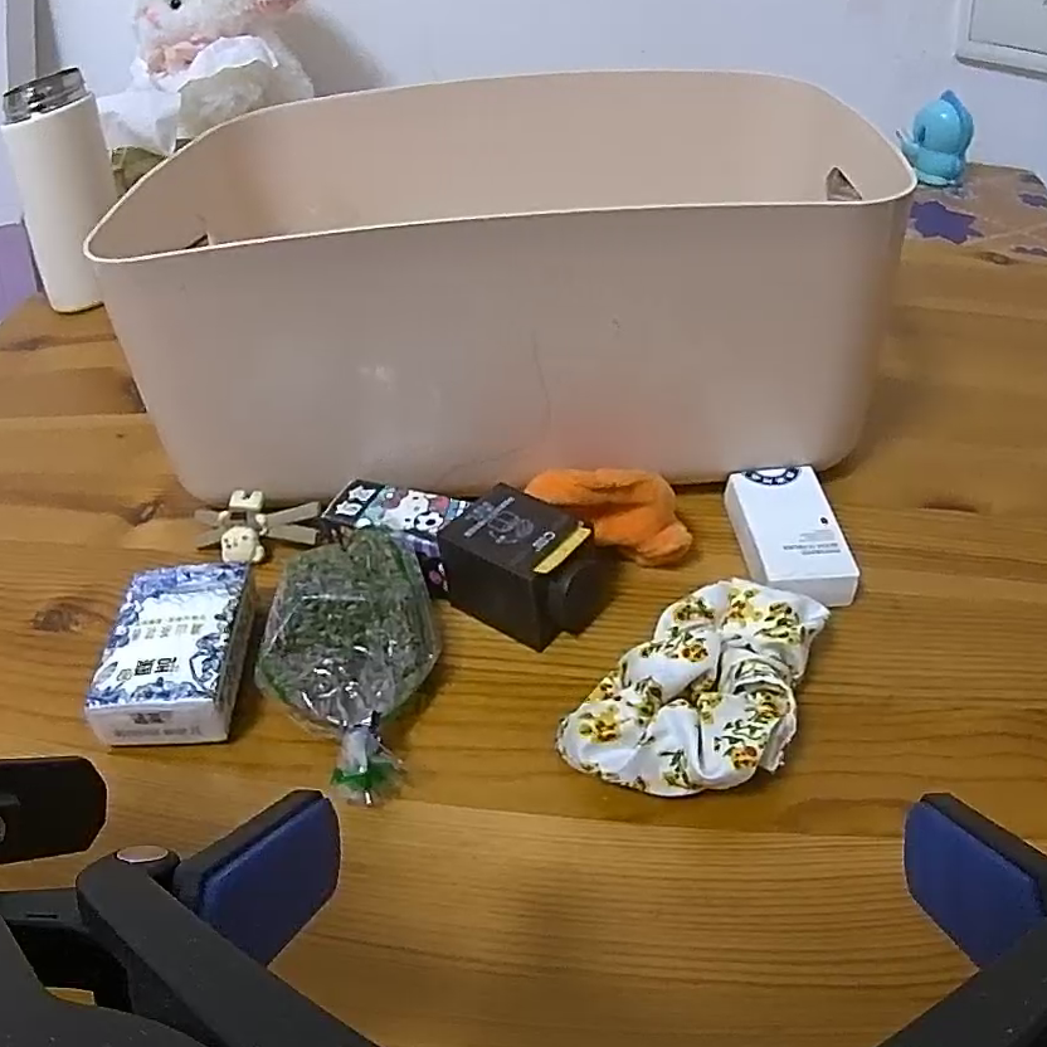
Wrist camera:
Question: What's the camera depth reading for the beige tub at <497, 278>, in m?
Answer: 0.273 m

Question: For this image, determine the depth of the white box at <790, 539>. (in m)
Answer: 0.312 m

Question: More than 0.024 m wide: is that true of the black box at <525, 568>?
Answer: yes

Question: Estimate depth: the black box at <525, 568>. (in m)
Answer: 0.279 m

Question: I'm wondering how far the white box at <790, 539> is from the beige tub at <497, 278>. (in m)
Answer: 0.128 m

Question: How far away from the viewer does the orange plush at <629, 505> sit, in m?
Answer: 0.304 m

